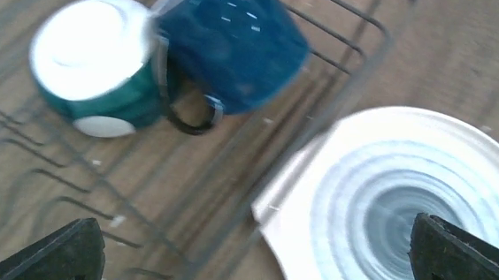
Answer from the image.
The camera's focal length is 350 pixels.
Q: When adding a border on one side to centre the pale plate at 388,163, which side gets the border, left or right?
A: right
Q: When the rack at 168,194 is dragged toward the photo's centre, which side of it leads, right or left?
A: right
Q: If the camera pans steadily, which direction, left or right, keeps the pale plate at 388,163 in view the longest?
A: right
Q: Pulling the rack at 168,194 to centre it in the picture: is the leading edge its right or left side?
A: right
